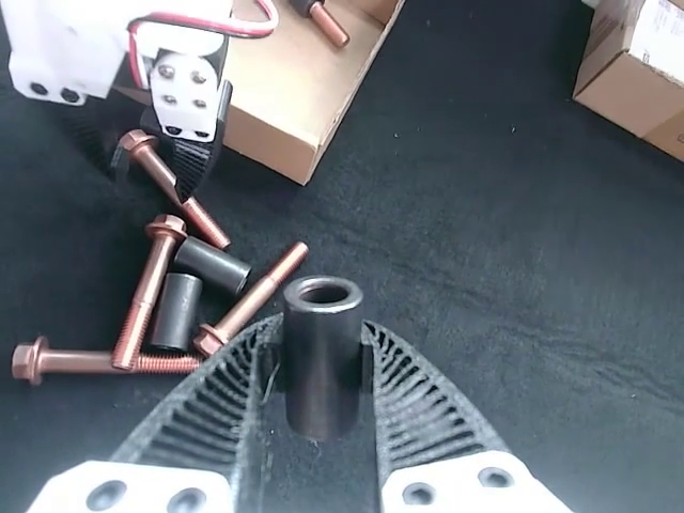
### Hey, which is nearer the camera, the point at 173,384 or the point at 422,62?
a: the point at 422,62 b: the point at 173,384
b

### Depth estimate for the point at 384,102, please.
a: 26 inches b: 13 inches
b

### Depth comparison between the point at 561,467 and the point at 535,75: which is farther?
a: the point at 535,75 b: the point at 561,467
a

